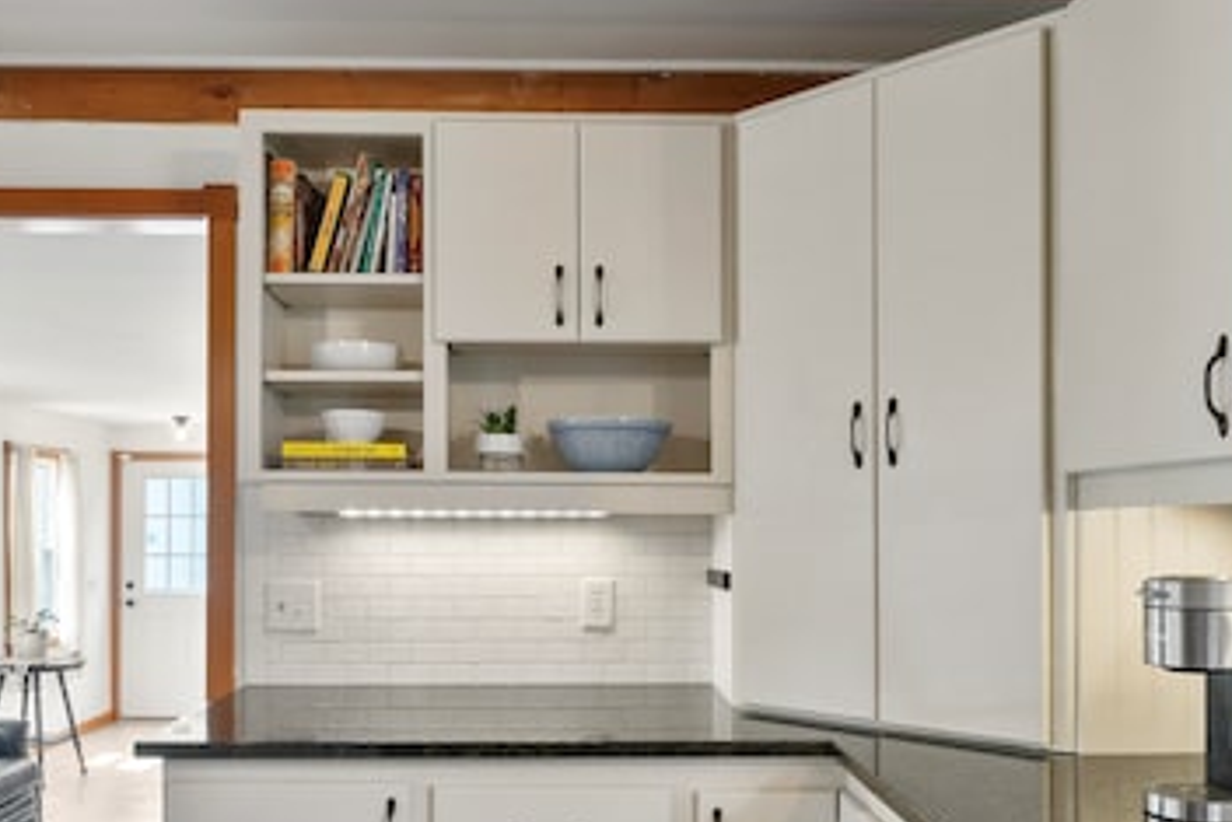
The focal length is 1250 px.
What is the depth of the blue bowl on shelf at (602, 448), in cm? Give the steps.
Endpoints: (548, 434), (669, 434)
True size ≈ 26.0 cm
Size in pixels = 669 − 548 = 121 px
Distance from the camera = focal length × true size / size in pixels = 1250 × 26.0 / 121 = 268.6 cm
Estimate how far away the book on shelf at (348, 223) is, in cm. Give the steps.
Endpoints: (358, 160), (339, 274)
True size ≈ 24.9 cm
Size in pixels = √((358 − 339)² + (274 − 160)²) = 116 px
Distance from the camera = focal length × true size / size in pixels = 1250 × 24.9 / 116 = 268.3 cm
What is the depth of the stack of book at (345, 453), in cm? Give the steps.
Endpoints: (278, 452), (411, 452)
True size ≈ 28.4 cm
Size in pixels = 411 − 278 = 133 px
Distance from the camera = focal length × true size / size in pixels = 1250 × 28.4 / 133 = 266.9 cm
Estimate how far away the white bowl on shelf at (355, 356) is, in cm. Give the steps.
Endpoints: (312, 353), (398, 353)
True size ≈ 18.5 cm
Size in pixels = 398 − 312 = 86 px
Distance from the camera = focal length × true size / size in pixels = 1250 × 18.5 / 86 = 268.9 cm
